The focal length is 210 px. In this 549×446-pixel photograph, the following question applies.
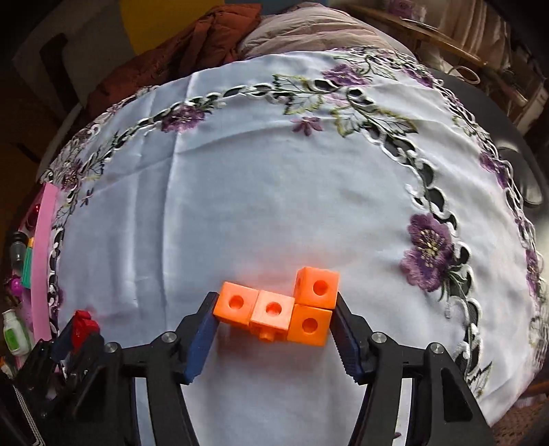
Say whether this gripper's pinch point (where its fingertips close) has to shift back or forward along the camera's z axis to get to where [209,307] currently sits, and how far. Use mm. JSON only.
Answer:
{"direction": "back", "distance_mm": 30}

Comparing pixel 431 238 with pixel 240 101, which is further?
pixel 240 101

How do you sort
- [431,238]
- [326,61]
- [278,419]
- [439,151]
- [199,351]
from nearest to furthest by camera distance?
[199,351]
[278,419]
[431,238]
[439,151]
[326,61]

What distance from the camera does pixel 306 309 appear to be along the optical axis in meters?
0.097

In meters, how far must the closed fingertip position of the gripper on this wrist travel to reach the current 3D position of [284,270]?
0.019

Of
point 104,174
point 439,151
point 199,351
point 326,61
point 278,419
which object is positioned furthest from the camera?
point 326,61

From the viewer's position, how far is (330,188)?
0.489 ft

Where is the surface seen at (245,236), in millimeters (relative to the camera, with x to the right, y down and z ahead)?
(-19, -3, 144)

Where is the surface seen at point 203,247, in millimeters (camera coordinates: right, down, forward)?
(-49, 5, 144)

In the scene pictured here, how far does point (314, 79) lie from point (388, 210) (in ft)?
0.611

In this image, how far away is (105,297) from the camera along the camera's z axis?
0.137 m

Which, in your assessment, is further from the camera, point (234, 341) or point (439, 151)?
point (439, 151)

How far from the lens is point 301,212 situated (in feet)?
0.475

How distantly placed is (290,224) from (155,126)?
0.691ft

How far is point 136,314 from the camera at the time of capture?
0.429 ft

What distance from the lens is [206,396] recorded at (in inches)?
4.20

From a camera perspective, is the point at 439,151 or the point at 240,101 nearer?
the point at 439,151

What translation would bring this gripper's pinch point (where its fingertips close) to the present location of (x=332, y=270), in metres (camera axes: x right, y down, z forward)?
(0.036, -0.018, 0.000)

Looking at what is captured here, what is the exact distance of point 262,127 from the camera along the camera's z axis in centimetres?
17.6

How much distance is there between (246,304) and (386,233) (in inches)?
4.09

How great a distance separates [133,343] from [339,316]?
149 mm

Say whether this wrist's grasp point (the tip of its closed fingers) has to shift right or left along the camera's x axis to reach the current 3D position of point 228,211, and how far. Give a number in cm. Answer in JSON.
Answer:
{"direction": "left", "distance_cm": 3.4}

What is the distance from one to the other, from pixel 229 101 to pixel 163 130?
0.082 m

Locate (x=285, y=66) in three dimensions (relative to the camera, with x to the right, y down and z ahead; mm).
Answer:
(18, -236, 215)

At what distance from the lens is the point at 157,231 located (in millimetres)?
153

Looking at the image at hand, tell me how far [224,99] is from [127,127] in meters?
0.151

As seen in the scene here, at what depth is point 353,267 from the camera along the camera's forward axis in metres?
0.128
